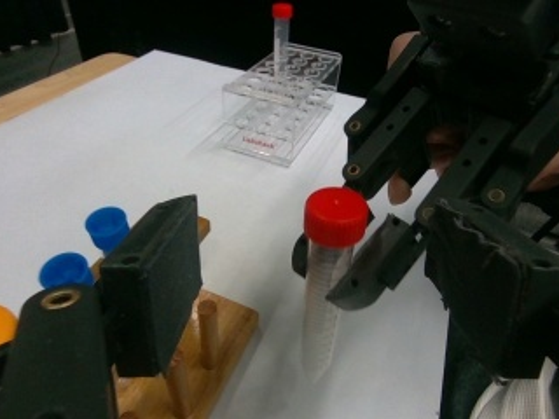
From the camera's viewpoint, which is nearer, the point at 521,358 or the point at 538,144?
the point at 521,358

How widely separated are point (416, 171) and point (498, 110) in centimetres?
5.2

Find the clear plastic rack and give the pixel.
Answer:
(282,100)

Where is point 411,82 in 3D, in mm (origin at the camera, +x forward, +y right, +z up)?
(169, 59, 57)

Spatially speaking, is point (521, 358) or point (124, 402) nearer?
point (521, 358)

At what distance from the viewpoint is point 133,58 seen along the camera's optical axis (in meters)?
0.646

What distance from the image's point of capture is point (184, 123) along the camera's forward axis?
46.0 centimetres

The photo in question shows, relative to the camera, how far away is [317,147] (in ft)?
1.441

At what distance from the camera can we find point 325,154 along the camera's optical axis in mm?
428

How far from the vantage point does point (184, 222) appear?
8.9cm

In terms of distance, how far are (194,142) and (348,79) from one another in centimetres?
65.0

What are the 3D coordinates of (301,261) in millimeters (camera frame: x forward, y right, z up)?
(149, 9, -20)

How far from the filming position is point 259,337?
0.255 metres

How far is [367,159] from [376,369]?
0.152 meters

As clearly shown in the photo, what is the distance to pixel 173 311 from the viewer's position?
3.28 inches

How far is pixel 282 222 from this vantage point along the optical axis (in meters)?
0.340

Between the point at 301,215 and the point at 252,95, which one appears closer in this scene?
the point at 301,215

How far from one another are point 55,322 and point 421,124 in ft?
0.508
